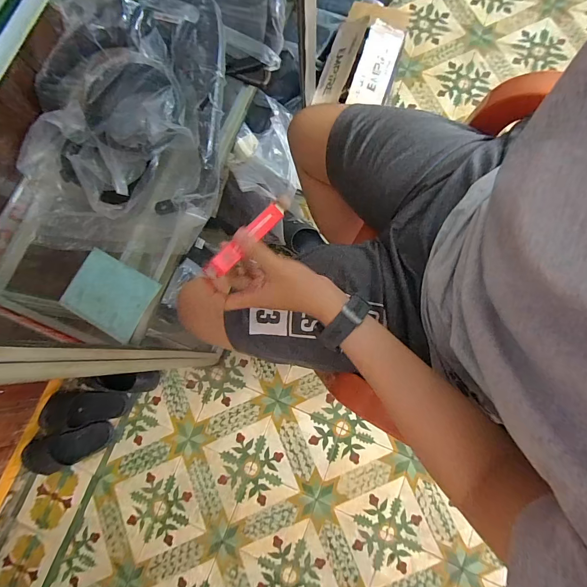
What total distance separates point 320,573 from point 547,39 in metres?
1.80

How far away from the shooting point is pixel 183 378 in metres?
0.97

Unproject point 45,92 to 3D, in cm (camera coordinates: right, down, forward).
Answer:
(-44.0, -35.7, 56.7)

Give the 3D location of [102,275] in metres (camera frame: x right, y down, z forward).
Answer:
(-0.343, -0.032, 0.576)

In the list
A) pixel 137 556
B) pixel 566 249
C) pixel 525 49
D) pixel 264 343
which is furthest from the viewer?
pixel 525 49

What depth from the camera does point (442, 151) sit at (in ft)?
1.54

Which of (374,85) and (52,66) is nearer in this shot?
(52,66)

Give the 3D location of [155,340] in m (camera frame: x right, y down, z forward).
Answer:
(-0.386, 0.130, 0.899)

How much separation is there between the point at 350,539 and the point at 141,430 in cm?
65.2

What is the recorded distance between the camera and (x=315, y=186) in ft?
2.19

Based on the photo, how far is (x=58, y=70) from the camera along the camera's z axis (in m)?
0.56

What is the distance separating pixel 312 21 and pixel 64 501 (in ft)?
4.54

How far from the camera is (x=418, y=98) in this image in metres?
1.10

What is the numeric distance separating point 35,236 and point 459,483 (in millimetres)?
736

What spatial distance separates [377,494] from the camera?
0.89 m

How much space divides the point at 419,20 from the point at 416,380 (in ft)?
4.50

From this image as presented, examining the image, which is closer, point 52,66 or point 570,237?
point 570,237

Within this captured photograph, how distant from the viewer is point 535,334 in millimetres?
203

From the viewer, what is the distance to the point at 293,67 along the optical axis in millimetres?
950

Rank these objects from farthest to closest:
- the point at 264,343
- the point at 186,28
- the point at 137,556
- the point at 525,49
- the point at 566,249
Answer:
1. the point at 525,49
2. the point at 137,556
3. the point at 186,28
4. the point at 264,343
5. the point at 566,249

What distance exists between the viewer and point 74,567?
858 mm

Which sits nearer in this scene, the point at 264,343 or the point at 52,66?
the point at 264,343

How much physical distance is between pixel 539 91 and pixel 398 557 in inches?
40.98
